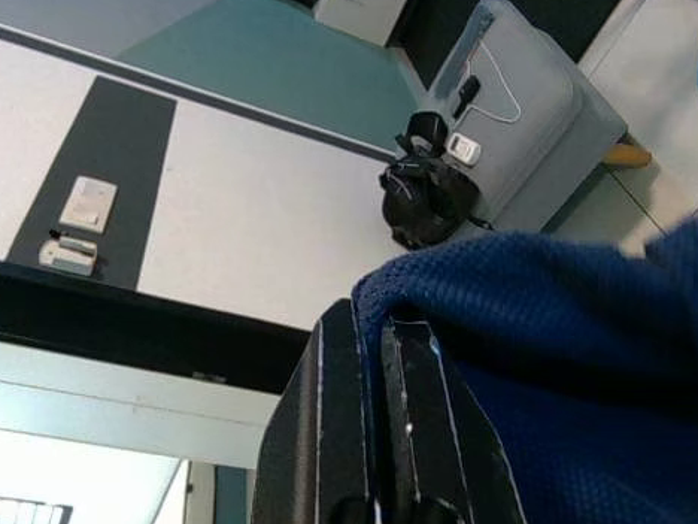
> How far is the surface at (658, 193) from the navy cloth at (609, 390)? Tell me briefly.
Just about 119.2 cm.
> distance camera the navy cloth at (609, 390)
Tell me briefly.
It's roughly 10.0 cm from the lens.
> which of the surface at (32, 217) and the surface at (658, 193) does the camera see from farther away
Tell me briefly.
I think the surface at (658, 193).
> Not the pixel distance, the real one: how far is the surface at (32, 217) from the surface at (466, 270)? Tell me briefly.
It's about 107.2 cm.
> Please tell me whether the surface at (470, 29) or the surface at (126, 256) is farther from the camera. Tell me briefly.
My answer is the surface at (470, 29).
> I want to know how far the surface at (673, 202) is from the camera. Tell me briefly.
112.1 cm from the camera.
